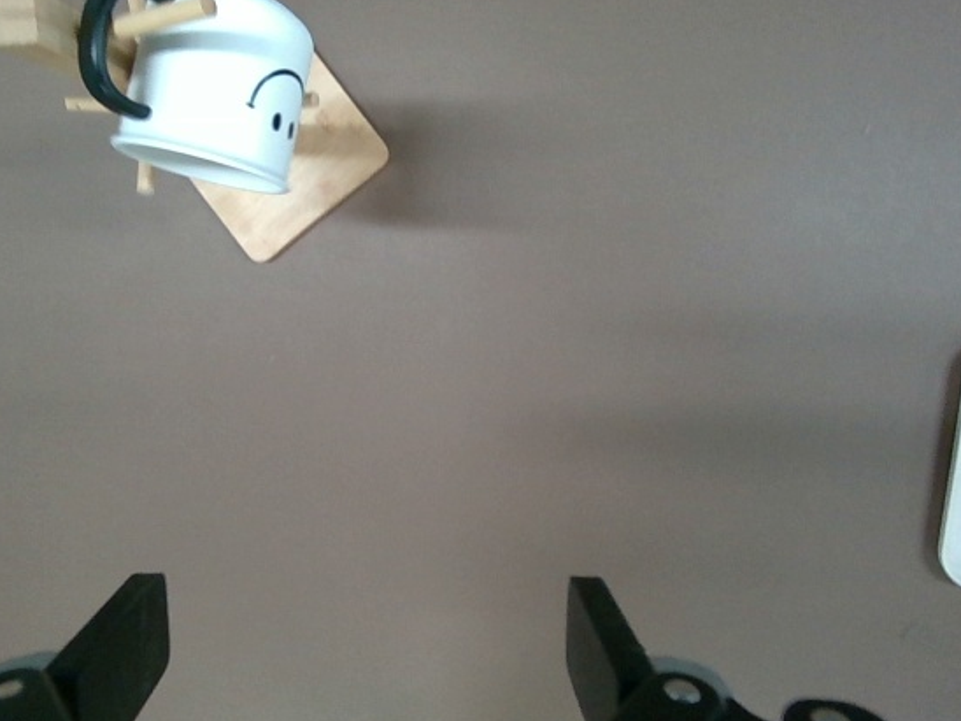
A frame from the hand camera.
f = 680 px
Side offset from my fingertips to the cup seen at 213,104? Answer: It comes to 85mm left.
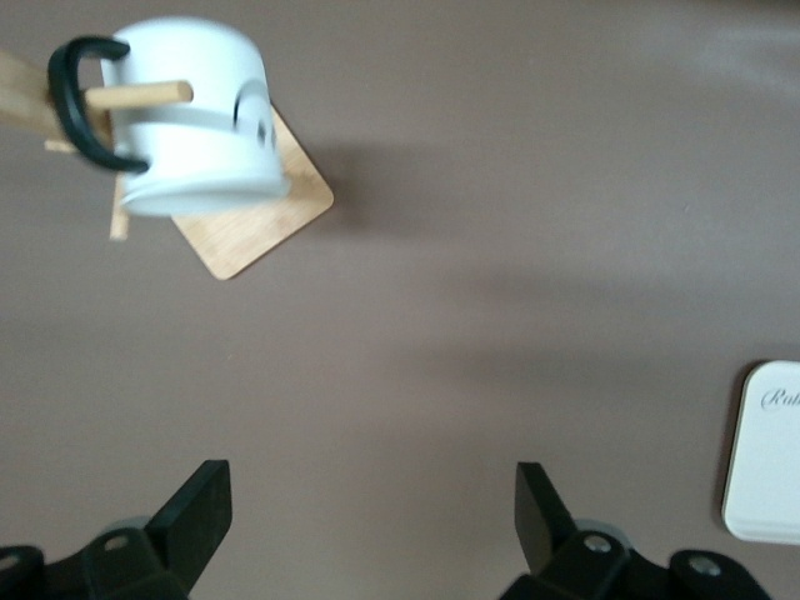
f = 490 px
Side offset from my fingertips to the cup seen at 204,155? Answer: It comes to 92mm left.
